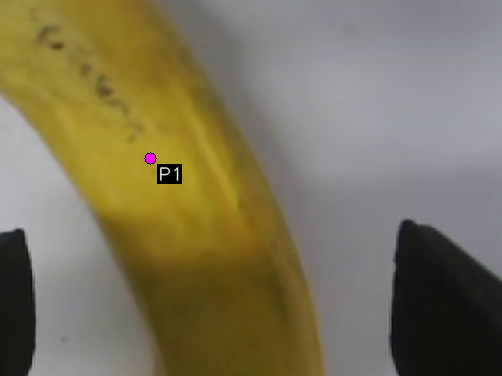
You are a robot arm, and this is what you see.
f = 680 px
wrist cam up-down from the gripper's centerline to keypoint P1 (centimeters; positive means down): -1.8
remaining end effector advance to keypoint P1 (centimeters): 1.1
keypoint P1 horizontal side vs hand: left
